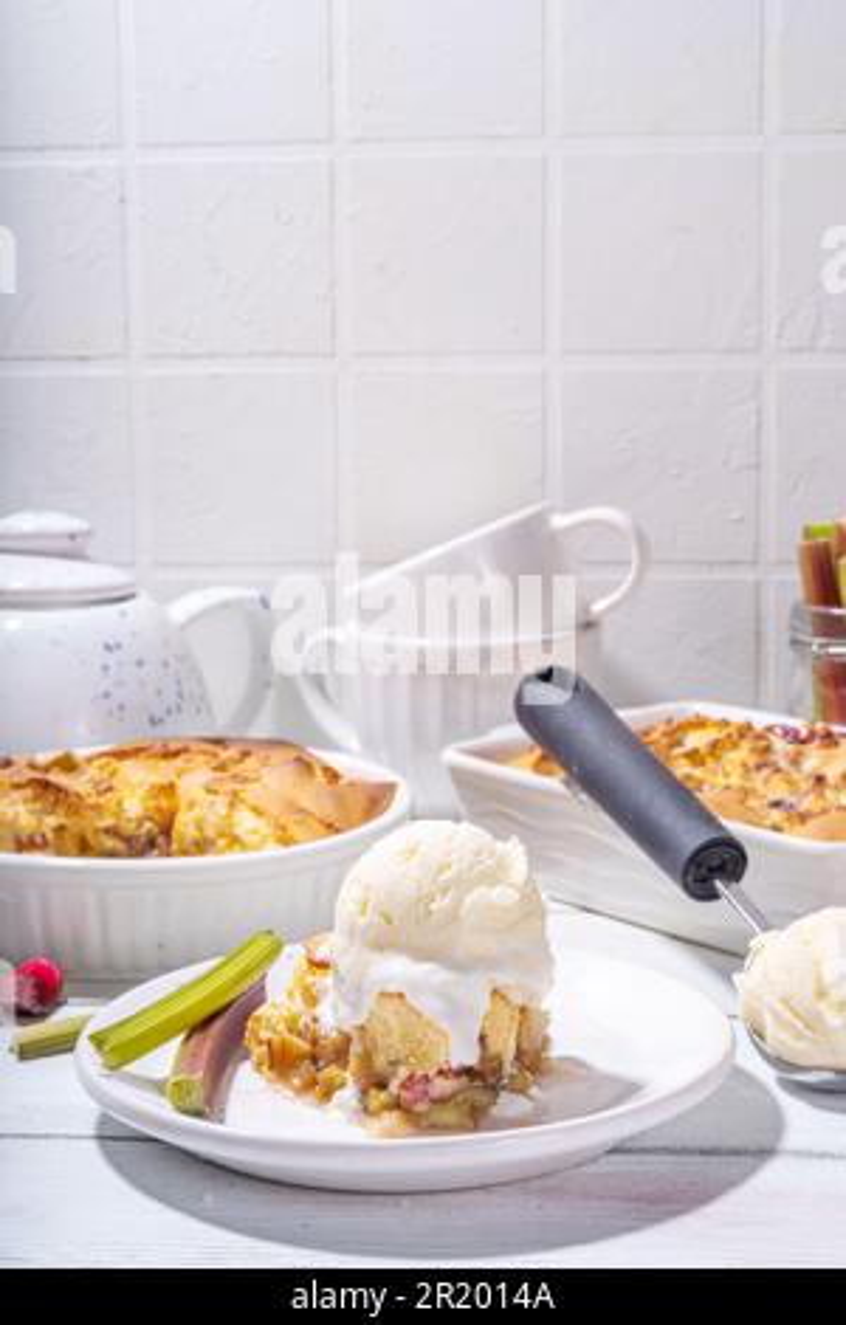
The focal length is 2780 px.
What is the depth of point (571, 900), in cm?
113.6
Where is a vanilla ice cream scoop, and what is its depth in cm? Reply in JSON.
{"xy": [441, 928], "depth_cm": 86.3}
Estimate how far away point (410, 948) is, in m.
0.863
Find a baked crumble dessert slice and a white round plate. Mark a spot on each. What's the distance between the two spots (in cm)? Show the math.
Baked crumble dessert slice: pixel (393, 1052), depth ~ 85.8 cm
White round plate: pixel (568, 1123), depth ~ 80.5 cm
Offset in the image plane ~ 5.3 cm
Depth offset = 85.8 - 80.5 = 5.3 cm
Distance = sqrt(offset in the image plane**2 + depth offset**2) = sqrt(5.3**2 + 5.3**2) = 7.5 cm
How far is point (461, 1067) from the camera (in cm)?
85.1
